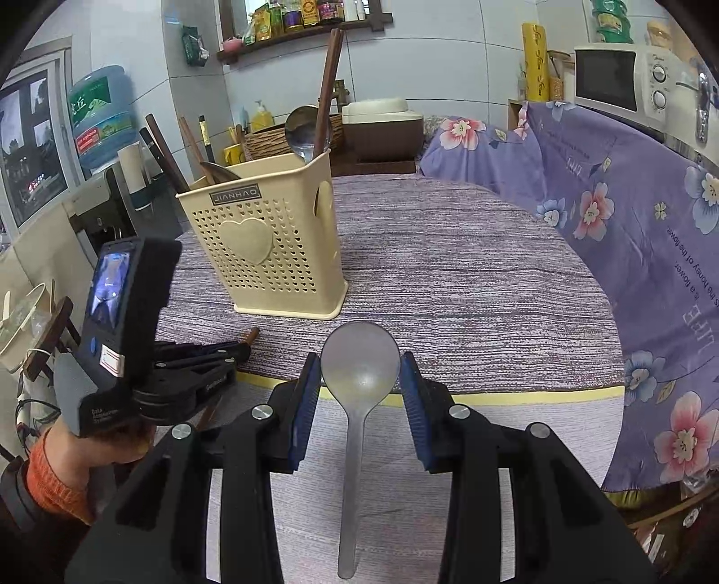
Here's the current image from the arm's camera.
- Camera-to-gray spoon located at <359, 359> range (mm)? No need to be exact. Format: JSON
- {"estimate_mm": 131}
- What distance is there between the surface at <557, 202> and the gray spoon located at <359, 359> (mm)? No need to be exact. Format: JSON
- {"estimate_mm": 876}
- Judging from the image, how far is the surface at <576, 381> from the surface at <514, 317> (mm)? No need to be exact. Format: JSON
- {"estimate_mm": 91}
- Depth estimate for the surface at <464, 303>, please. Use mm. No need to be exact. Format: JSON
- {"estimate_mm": 271}
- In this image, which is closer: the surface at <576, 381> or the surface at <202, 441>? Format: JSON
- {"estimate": "surface at <202, 441>"}
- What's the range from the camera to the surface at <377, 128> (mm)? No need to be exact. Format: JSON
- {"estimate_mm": 651}
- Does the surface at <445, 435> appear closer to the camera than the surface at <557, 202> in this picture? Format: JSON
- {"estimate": true}
